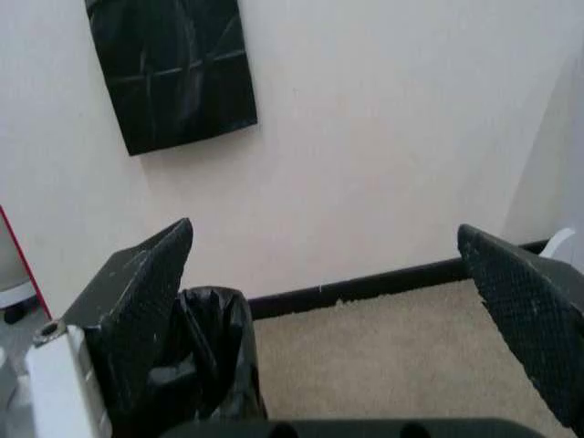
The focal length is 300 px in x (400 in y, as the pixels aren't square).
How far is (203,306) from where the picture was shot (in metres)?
0.456

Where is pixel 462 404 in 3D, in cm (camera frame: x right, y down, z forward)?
(32.7, 25.5, 54.7)

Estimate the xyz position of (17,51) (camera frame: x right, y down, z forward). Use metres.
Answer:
(-0.580, -0.276, 0.635)

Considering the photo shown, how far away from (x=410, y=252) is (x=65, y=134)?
85.8 cm

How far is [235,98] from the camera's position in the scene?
62.6cm

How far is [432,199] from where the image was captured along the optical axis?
699 millimetres

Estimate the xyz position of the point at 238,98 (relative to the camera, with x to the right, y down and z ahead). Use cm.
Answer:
(-10.3, -19.7, 62.7)

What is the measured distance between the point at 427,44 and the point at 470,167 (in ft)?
0.768

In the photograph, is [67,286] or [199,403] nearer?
[199,403]

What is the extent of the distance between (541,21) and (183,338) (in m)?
0.801

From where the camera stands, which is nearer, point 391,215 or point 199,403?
point 199,403

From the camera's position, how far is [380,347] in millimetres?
681

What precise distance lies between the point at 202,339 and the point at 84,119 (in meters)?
0.508

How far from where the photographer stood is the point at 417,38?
59.6cm

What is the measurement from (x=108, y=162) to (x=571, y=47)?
3.342 feet

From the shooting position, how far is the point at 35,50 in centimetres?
63.4

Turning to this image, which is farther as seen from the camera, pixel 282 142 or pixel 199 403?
pixel 282 142

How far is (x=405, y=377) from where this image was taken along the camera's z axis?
0.613 meters

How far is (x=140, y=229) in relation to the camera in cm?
76.2

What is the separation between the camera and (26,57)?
2.094 feet

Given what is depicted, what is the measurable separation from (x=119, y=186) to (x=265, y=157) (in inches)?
14.51
